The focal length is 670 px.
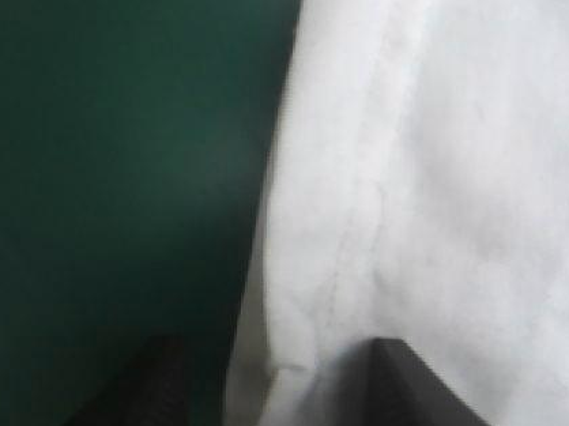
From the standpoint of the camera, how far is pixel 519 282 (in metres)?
0.115

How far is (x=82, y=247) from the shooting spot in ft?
0.383

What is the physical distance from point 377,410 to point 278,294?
2.5 cm

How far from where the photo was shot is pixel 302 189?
0.108 meters

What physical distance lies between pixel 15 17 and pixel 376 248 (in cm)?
7.0

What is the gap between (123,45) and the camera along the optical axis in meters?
0.108

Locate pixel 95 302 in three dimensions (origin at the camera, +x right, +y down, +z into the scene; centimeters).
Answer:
(-3.3, 1.6, 11.9)

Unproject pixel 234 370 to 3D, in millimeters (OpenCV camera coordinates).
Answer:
(-9, 28, 118)

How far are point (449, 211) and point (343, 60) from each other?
0.030m

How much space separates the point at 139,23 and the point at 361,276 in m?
0.056

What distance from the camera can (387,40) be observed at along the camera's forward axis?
104 mm

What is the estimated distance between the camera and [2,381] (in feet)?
0.402

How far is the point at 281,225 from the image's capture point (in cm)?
10.9

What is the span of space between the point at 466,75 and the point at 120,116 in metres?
0.056

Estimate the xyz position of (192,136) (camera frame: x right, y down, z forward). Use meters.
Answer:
(-0.015, -0.013, 0.111)

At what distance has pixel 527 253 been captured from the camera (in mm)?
114

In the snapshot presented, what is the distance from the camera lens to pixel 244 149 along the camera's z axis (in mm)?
111
